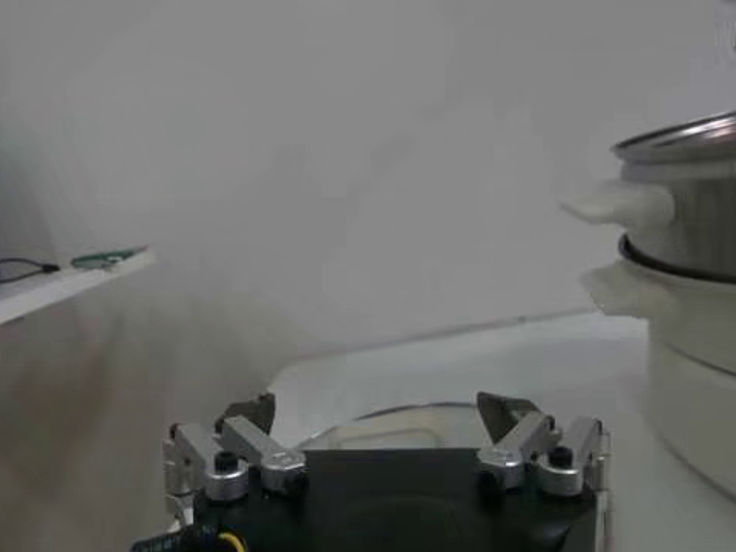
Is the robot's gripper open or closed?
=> The gripper is open.
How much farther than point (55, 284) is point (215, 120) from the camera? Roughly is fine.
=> 22 cm
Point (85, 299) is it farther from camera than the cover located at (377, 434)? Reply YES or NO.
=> YES
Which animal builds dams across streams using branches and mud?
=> Beavers build dams out of branches and mud.
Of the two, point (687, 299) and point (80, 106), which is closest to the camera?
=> point (687, 299)
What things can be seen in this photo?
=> Gripper, stacked pots, lid, shelf, dark cable, green item, wall
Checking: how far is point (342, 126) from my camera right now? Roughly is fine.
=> 67 cm
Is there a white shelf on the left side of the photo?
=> Yes, there is.
